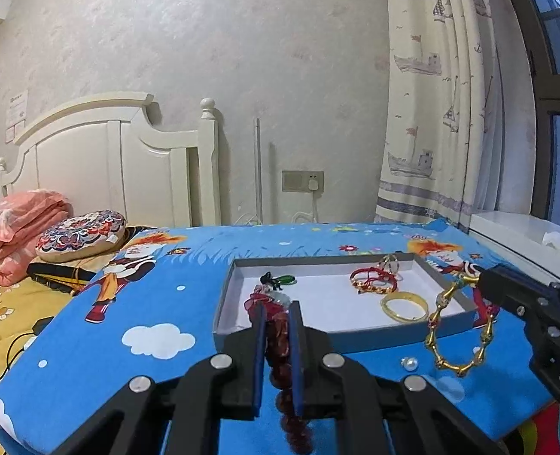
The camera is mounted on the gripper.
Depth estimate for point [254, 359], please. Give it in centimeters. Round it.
~7 cm
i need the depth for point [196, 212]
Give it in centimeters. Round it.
~109 cm
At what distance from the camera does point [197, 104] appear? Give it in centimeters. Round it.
~99 cm
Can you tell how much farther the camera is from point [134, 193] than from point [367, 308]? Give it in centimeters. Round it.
~74 cm
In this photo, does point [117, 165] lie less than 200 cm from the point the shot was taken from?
Yes
